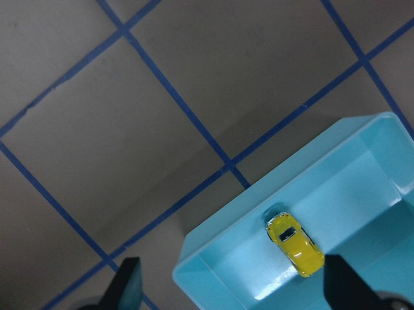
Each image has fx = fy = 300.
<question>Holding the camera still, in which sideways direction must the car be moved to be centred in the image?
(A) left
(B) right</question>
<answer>(A)</answer>
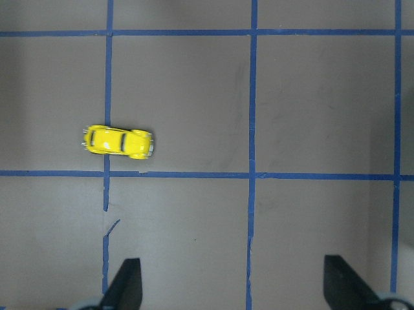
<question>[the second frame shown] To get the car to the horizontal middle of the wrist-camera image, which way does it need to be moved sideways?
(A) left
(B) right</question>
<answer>(B)</answer>
